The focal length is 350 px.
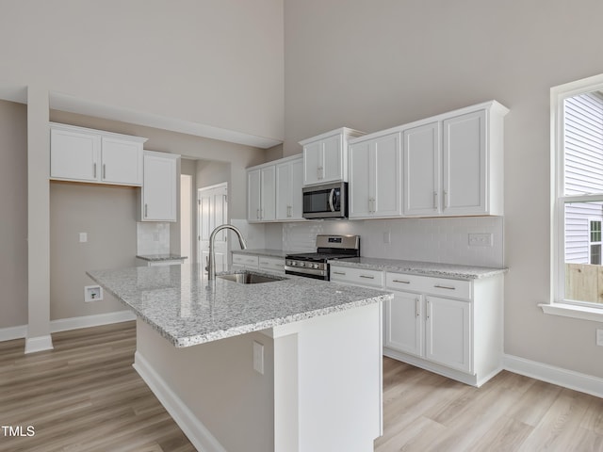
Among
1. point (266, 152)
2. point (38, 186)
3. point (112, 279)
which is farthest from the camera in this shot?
point (266, 152)

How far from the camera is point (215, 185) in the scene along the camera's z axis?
6.70 m

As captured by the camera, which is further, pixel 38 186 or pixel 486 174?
pixel 38 186

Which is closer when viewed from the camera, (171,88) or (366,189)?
(366,189)

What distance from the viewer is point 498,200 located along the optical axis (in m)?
2.89

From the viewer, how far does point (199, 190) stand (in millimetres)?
7312

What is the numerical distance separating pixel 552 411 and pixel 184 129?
489cm

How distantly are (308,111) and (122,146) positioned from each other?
2530 millimetres

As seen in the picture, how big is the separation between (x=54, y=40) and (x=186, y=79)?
54.3 inches

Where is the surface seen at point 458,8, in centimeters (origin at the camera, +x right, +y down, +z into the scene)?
(148, -205, 329)

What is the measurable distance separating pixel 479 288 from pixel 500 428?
0.95 metres

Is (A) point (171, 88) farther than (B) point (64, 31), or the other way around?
(A) point (171, 88)

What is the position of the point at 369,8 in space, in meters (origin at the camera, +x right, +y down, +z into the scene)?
(0.82, -2.62, 4.20)

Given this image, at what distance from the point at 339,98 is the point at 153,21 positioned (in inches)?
96.5

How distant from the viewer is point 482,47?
312 cm

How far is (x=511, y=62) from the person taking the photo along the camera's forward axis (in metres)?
2.93

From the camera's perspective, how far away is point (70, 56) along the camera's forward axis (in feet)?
12.0

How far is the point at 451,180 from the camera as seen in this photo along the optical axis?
2924 millimetres

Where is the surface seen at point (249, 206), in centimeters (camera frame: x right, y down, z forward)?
(-86, -32, 574)

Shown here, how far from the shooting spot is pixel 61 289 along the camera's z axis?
4.21 metres

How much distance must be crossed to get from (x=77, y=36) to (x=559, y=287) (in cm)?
517

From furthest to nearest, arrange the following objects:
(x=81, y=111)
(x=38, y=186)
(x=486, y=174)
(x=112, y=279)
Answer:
1. (x=81, y=111)
2. (x=38, y=186)
3. (x=486, y=174)
4. (x=112, y=279)

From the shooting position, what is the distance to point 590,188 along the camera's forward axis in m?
2.67
